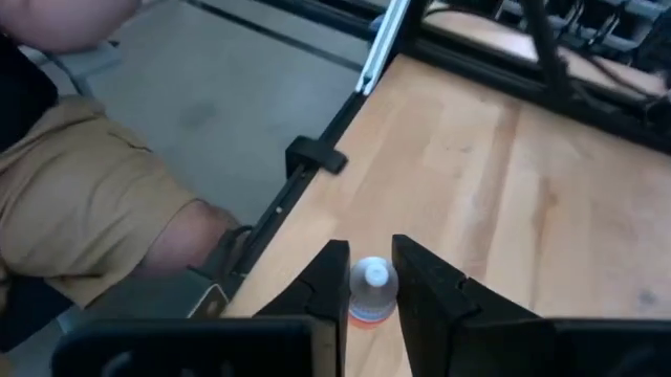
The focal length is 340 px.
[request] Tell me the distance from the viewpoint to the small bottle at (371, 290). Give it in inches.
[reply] 3.8 inches
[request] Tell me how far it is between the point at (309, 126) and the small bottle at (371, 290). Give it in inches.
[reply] 53.3 inches
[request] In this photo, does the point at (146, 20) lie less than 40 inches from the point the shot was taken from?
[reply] no
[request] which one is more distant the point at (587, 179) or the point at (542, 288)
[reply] the point at (587, 179)
